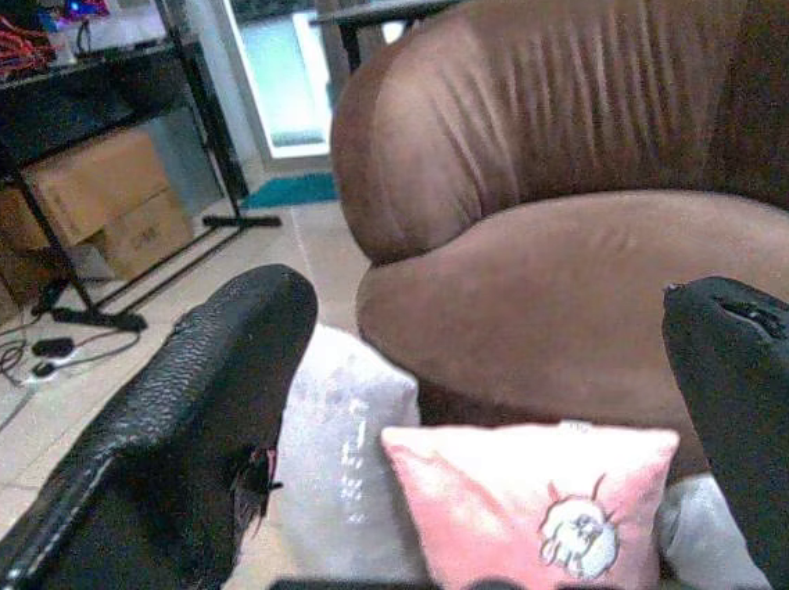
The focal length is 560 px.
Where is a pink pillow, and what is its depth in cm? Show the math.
Pixel: (540, 506)
Edges: (408, 506), (657, 506)
Size in pixels = 657 − 408 = 249 px
Physical size ≈ 24.8 cm
Distance = focal length × physical size / size in pixels = 560 × 24.8 / 249 = 55.8 cm
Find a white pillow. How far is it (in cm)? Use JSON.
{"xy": [341, 452], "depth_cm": 64.9}
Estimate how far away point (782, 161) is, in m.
0.84
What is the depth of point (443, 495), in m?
0.57
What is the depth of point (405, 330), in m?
0.75
